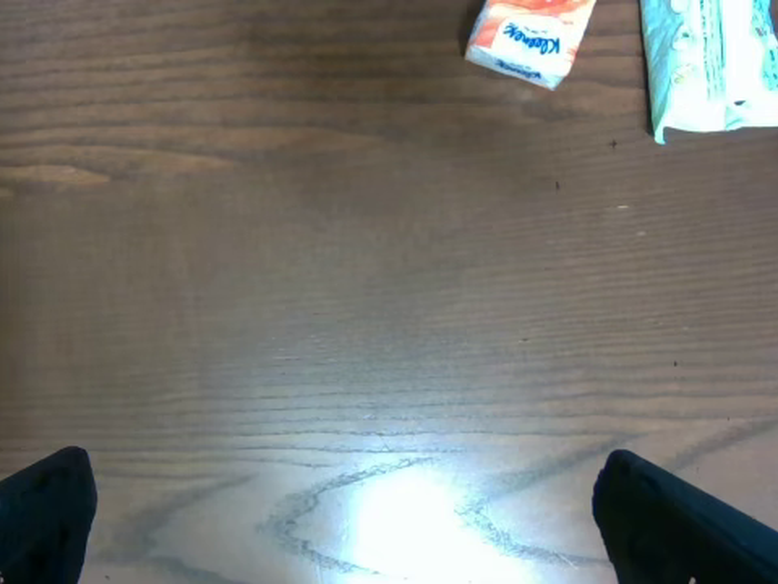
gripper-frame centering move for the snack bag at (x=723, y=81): 0.198 meters right and 0.052 meters up
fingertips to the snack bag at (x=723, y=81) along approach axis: 0.221 meters
